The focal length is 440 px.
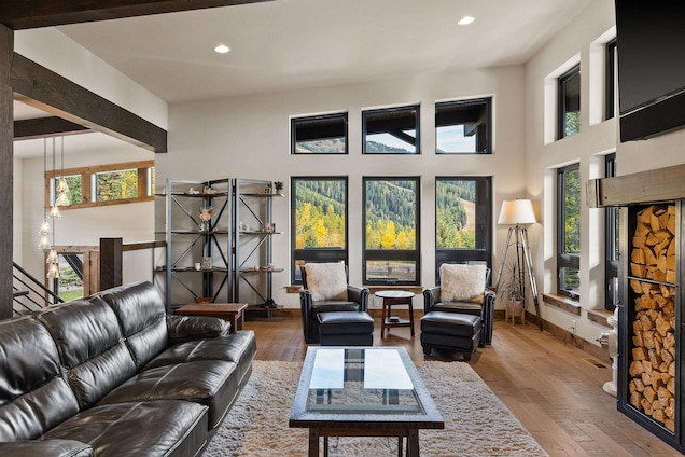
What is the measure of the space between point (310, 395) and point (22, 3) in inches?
128

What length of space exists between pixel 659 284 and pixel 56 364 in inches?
144

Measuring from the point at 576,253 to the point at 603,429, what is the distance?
9.32 feet

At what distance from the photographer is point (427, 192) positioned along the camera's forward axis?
6.61 metres

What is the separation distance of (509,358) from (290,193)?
12.4ft

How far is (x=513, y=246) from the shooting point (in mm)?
6452

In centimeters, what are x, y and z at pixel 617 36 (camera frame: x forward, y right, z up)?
(311, 193, 135)

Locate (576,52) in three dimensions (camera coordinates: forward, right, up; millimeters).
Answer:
(5020, 2651, 1994)

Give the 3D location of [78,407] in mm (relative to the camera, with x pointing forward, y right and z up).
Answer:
(2300, -1375, -932)

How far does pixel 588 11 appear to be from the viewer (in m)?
4.76

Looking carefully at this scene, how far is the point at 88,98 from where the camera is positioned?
449 cm

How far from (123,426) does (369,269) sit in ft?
16.3

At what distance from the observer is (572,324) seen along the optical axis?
16.6 ft

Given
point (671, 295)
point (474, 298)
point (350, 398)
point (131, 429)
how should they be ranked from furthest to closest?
point (474, 298) > point (671, 295) > point (350, 398) > point (131, 429)

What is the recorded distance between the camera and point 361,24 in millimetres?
4432

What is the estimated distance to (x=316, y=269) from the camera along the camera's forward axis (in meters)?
5.40

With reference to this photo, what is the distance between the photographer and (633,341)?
3253 millimetres

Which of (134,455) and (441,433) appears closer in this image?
(134,455)

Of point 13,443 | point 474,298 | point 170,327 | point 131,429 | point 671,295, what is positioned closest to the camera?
point 13,443

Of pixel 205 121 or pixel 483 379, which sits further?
pixel 205 121

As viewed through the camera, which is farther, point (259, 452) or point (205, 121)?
point (205, 121)

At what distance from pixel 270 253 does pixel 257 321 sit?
1.01 metres

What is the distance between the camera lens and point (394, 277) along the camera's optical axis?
6.71 meters
